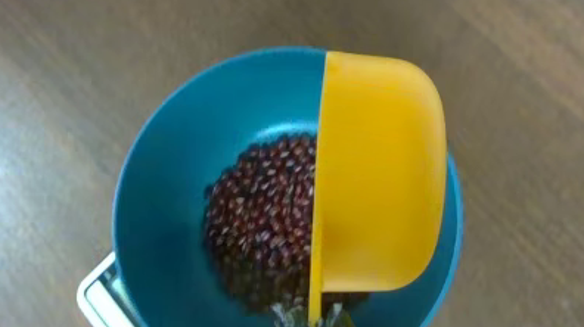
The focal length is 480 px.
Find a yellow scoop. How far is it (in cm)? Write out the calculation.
Position in the image: (381, 121)
Opposite edges: (374, 291), (387, 57)
Span in pixels = sqrt((387 - 374)^2 + (291 - 57)^2) = 234 px
Physical span ≈ 5.7 cm
Depth = focal length * physical span / span in pixels = 480 * 5.7 / 234 = 11.7 cm
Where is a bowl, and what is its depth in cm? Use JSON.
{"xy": [249, 100], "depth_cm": 27.9}
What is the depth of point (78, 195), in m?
0.343
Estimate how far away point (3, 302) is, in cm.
32.8
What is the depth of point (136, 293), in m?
0.229
